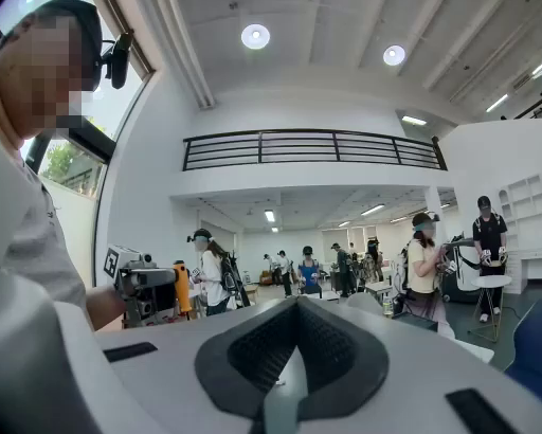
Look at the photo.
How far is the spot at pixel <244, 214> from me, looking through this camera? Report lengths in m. ~5.203 metres
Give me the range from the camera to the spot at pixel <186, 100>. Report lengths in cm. ~297.1 centimetres
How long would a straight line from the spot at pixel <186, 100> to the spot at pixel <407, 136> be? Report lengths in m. ~6.796 metres
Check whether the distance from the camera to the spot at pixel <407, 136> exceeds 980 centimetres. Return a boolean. False
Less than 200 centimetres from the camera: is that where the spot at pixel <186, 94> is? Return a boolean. False
